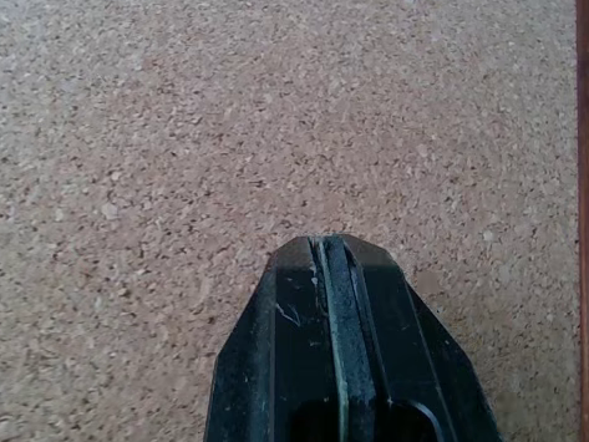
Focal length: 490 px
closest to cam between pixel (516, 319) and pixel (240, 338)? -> Pixel (240, 338)
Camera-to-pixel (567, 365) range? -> Approximately 11cm
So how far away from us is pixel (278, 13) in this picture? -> Approximately 16cm
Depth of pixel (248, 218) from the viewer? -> Approximately 12cm
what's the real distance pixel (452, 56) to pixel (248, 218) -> Approximately 9cm
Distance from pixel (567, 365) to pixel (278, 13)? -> Approximately 13cm
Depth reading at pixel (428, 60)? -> Approximately 16cm
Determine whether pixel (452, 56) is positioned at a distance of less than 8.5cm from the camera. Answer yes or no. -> No
